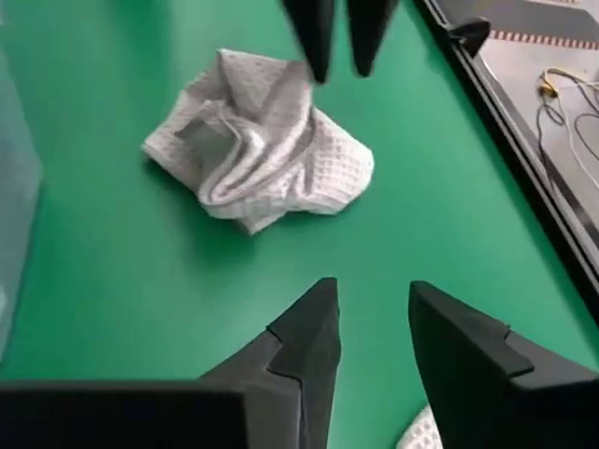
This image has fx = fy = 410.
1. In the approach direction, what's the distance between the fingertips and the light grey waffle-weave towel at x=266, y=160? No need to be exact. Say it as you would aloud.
sixteen centimetres
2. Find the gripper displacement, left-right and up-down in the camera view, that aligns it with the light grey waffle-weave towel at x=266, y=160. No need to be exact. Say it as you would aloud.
six centimetres to the left, zero centimetres up
